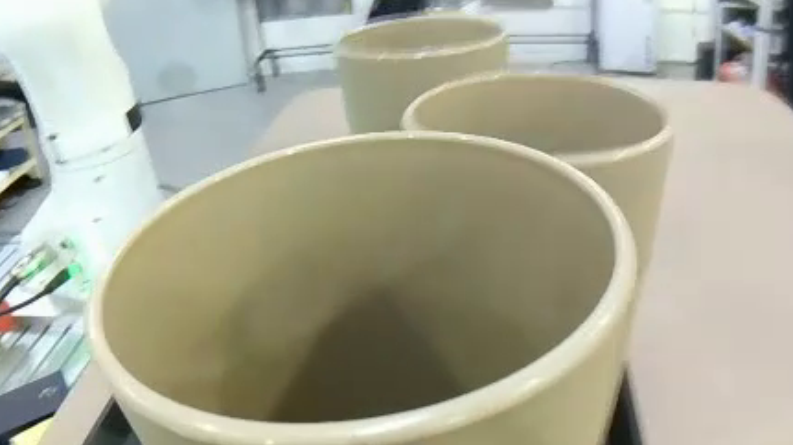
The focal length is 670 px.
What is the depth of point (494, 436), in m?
0.07
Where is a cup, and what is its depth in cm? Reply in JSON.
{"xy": [396, 59], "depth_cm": 27.4}
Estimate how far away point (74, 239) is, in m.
0.67
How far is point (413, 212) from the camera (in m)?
0.13
